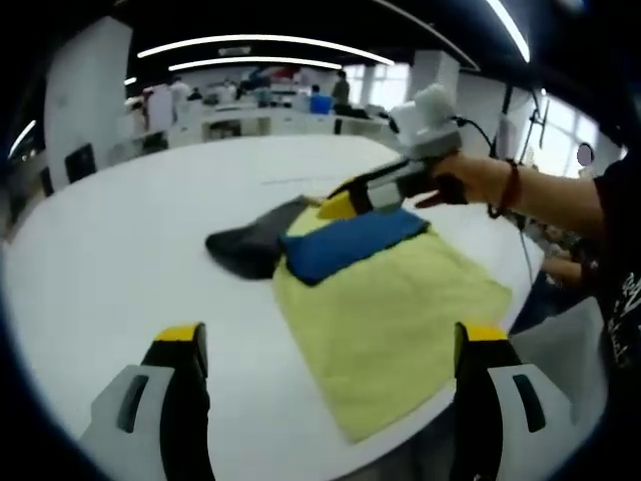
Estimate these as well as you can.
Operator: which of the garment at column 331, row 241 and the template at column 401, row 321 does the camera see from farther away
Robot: That would be the garment.
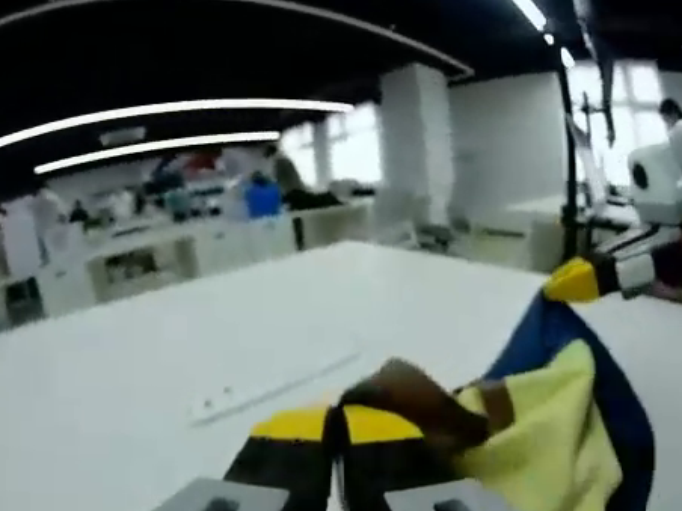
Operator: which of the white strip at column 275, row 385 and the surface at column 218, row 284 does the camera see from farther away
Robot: That would be the surface at column 218, row 284.
